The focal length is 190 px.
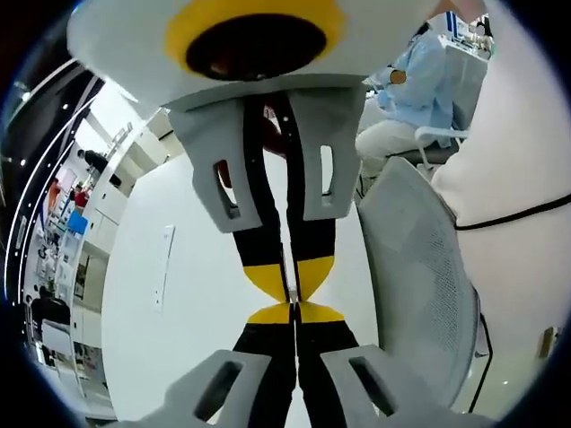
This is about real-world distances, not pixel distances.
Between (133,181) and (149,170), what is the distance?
1.416 feet

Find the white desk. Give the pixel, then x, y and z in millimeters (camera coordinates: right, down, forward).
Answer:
(197, 294), at (-231, 209, 425)

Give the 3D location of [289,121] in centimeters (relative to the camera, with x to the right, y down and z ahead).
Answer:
(0.1, -3.8, 7.2)

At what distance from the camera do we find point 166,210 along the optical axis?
2.124 feet

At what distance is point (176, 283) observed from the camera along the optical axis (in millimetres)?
462

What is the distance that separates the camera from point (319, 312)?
3.43 inches

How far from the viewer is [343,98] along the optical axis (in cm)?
6.1

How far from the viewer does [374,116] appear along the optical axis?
809mm

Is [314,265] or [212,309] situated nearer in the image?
[314,265]

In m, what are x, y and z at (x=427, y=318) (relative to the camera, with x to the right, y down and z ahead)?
(0.221, 0.164, 0.202)

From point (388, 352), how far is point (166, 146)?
12.855ft

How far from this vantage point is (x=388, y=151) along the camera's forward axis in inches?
28.76

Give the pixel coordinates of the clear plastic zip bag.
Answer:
(289, 272)

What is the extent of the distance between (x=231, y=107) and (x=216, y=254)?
0.46 meters

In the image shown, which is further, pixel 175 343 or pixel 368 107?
pixel 368 107

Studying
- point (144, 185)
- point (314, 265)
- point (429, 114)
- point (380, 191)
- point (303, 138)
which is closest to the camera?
point (303, 138)

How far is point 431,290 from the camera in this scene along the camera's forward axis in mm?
212

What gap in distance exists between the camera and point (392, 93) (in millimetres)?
600

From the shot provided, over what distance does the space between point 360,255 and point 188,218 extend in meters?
0.52
